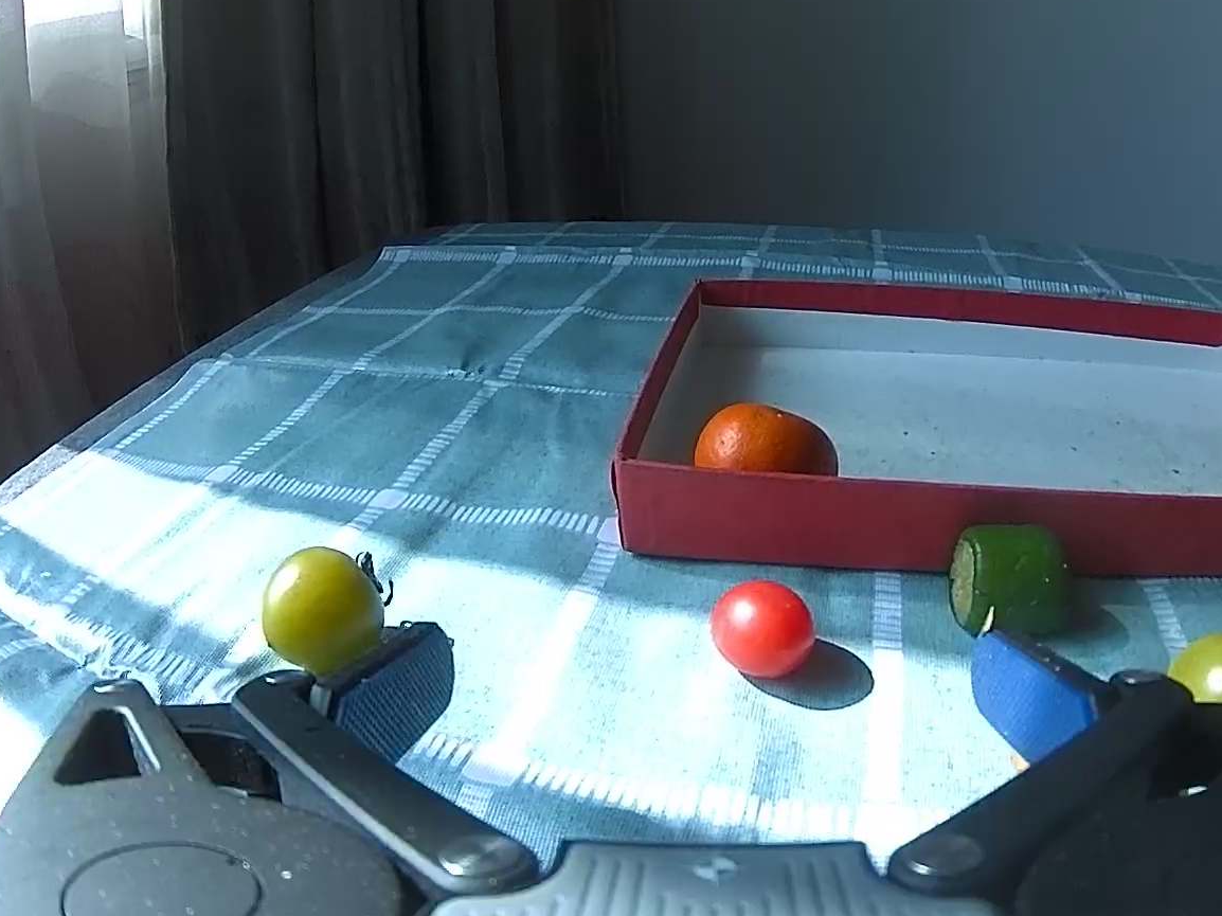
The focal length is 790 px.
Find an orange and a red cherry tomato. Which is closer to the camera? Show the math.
Orange: pixel (748, 436), depth ≈ 23.8 cm
Red cherry tomato: pixel (760, 623), depth ≈ 19.9 cm
Comparison: 19.9 < 23.8
Closer: red cherry tomato
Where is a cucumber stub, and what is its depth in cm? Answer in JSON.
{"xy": [1007, 570], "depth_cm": 20.5}
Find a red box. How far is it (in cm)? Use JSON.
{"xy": [1131, 408], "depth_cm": 34.5}
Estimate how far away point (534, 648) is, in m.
0.213
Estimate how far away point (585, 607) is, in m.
0.229
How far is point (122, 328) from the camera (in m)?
0.643
